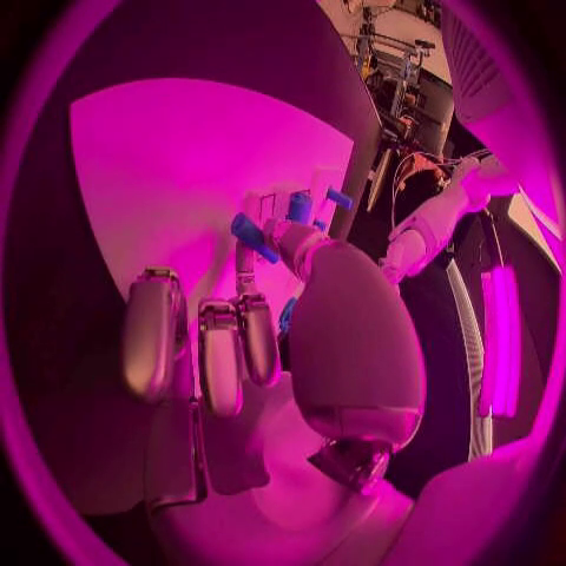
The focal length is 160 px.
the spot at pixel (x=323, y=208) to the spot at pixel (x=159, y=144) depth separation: 209 mm
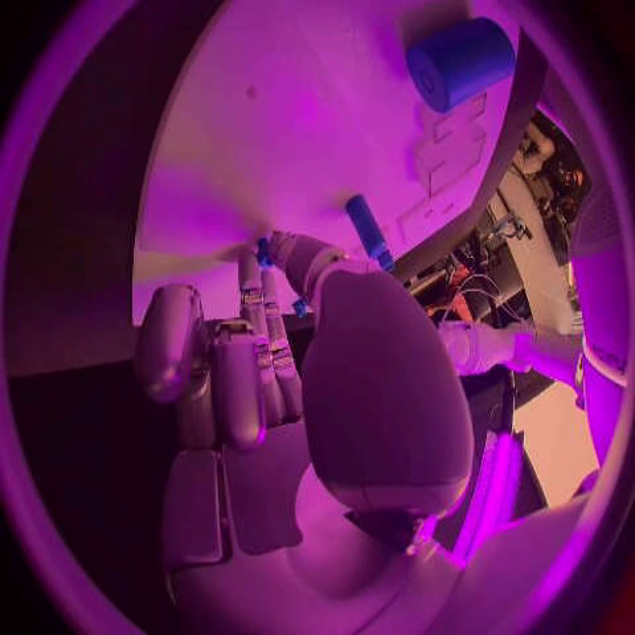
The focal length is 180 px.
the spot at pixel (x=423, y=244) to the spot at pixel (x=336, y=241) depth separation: 153 mm
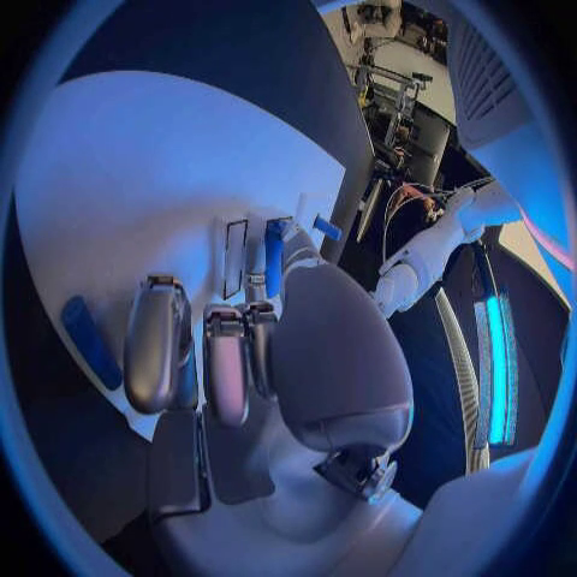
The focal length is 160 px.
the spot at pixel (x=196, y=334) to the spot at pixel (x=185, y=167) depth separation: 62 mm
